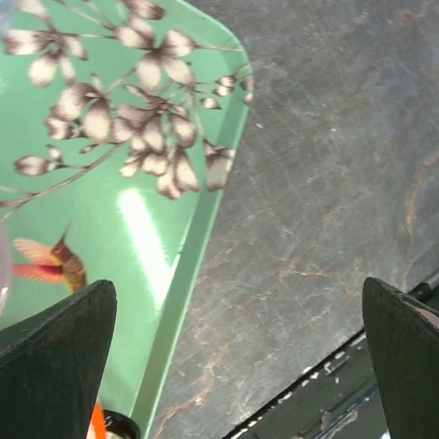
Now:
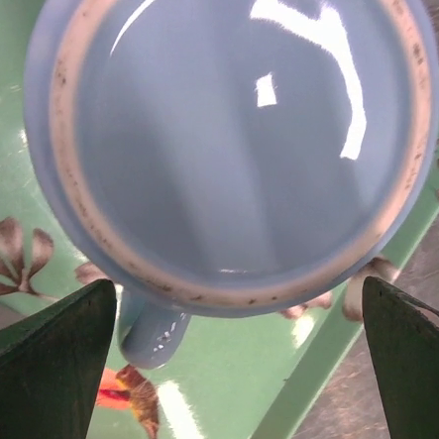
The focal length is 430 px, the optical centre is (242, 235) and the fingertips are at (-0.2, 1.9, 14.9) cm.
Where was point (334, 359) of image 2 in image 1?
[205, 233]
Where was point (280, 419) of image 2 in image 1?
[179, 292]
